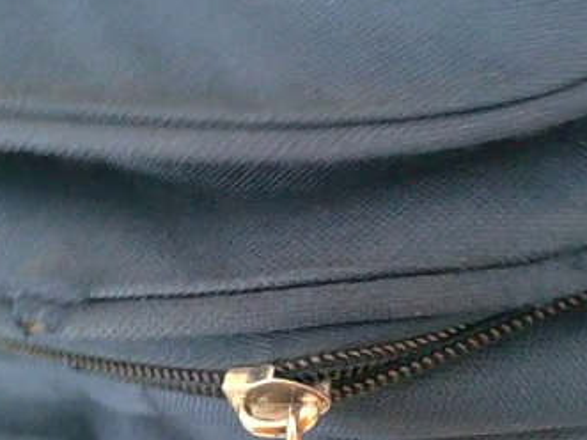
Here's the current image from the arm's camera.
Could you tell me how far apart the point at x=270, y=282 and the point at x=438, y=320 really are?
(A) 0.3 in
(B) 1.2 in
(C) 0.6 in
(B)
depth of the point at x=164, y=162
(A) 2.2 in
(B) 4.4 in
(B)
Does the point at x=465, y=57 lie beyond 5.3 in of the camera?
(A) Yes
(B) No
(B)
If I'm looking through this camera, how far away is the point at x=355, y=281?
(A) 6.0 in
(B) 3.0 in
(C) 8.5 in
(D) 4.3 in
(D)
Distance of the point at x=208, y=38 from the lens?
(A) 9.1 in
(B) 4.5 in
(B)
